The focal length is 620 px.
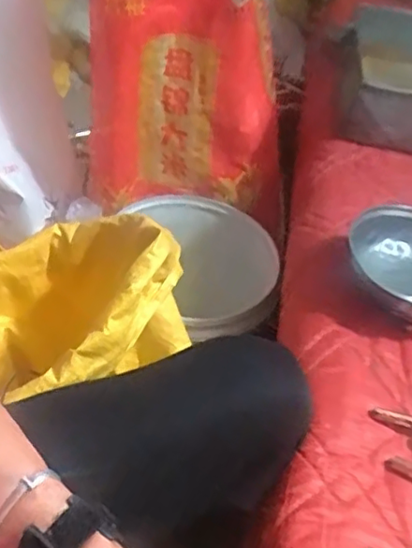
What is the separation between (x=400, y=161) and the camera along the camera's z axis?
2.761ft

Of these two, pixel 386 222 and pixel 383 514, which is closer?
pixel 383 514

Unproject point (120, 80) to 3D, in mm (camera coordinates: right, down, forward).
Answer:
(-126, -284, 897)

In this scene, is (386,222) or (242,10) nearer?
(386,222)

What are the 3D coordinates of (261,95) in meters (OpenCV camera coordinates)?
(0.090, -0.290, 1.010)

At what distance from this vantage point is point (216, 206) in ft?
3.311

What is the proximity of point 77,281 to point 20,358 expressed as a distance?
0.122 meters

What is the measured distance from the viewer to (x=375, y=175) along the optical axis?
0.823 metres

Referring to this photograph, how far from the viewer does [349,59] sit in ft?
3.096

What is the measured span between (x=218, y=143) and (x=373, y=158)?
0.813 feet

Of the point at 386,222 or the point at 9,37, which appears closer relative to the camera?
the point at 386,222

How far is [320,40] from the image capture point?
3.331 ft

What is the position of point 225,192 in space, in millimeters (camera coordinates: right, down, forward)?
(31, -136, 1027)

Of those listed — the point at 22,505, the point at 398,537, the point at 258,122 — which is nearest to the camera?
the point at 22,505

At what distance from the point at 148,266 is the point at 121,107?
400 millimetres

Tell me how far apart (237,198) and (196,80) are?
0.684 ft

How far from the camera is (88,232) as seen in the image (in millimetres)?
716

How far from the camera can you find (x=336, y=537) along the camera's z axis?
443 mm

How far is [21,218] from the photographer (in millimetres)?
1050

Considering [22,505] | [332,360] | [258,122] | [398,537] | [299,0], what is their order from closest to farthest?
[22,505] → [398,537] → [332,360] → [258,122] → [299,0]

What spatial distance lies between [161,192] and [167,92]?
0.536 ft

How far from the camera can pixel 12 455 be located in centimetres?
37.0

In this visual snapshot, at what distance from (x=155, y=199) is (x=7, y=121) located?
1.011 feet
